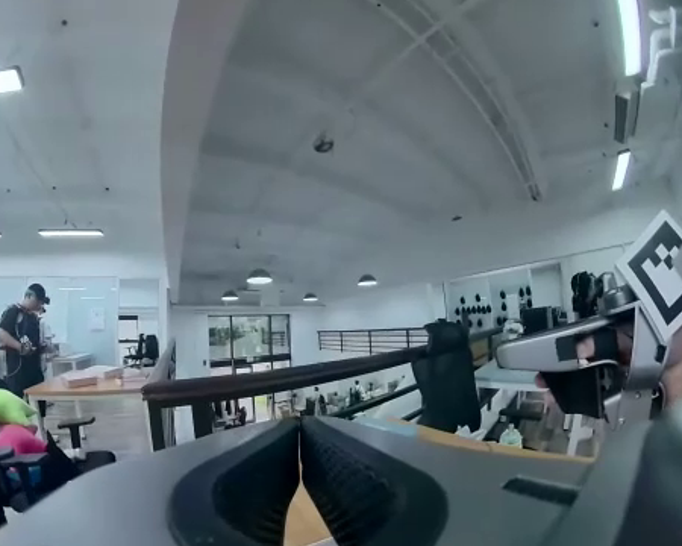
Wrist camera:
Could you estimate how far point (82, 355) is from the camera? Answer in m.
2.222 m.
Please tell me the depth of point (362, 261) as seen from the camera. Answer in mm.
7492 mm.
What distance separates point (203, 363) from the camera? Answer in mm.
5685 mm.
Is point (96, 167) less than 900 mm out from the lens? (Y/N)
N.
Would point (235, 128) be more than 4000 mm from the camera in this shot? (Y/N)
N.
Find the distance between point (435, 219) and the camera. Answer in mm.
5607 mm.
